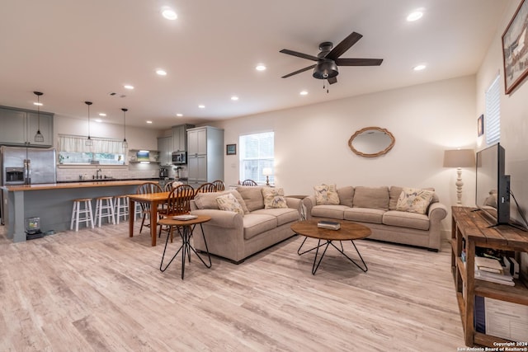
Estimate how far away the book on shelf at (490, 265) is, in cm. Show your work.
Opposite edges: (474, 262), (502, 267)
Physical span ~ 21.2 cm
Span in the image = sqrt((502 - 474)**2 + (267 - 262)**2) = 28 px
Focal length ~ 240 px
Distance from the camera = focal length * physical span / span in the image = 240 * 21.2 / 28 = 181.7 cm
